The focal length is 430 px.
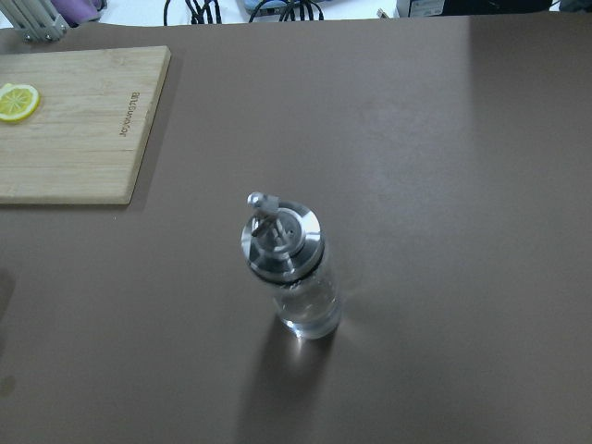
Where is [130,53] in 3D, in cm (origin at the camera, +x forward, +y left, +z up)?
(58.5, 22.8, 23.0)

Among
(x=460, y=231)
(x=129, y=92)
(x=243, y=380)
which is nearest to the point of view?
(x=243, y=380)

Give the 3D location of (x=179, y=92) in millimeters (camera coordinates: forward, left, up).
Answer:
(563, 154, 168)

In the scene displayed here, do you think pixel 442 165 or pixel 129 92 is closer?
pixel 442 165

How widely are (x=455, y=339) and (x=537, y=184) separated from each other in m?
0.188

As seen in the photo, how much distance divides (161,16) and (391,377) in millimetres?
750

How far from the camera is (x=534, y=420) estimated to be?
34.8 cm

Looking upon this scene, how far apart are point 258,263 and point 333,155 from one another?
0.250 metres

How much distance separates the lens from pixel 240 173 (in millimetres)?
493

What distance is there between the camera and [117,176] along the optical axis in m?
0.493

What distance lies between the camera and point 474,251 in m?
0.418

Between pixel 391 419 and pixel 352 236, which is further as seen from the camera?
pixel 352 236

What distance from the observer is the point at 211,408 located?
0.383m

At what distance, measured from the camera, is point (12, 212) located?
50.8 centimetres

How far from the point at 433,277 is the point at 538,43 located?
339 mm

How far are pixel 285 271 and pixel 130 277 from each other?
0.821 ft

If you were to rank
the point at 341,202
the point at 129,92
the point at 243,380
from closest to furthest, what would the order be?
the point at 243,380, the point at 341,202, the point at 129,92

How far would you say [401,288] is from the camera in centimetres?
41.0

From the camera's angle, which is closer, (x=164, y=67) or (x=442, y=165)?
(x=442, y=165)

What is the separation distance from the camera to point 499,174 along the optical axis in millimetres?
452

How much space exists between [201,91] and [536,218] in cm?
42.2

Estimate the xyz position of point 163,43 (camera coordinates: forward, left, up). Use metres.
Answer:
(0.610, 0.191, 0.254)

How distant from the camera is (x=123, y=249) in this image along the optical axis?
1.535ft
